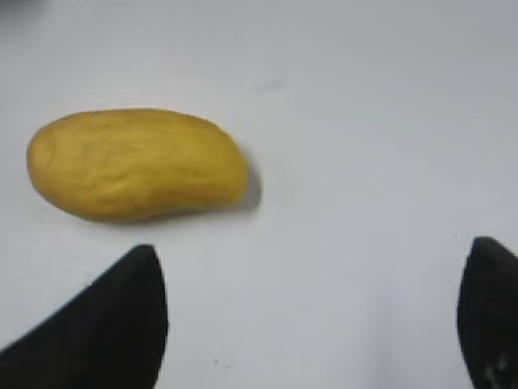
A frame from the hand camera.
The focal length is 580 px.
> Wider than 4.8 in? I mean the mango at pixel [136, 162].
no
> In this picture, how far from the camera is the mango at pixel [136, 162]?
32 cm
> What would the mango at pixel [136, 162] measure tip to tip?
12 cm
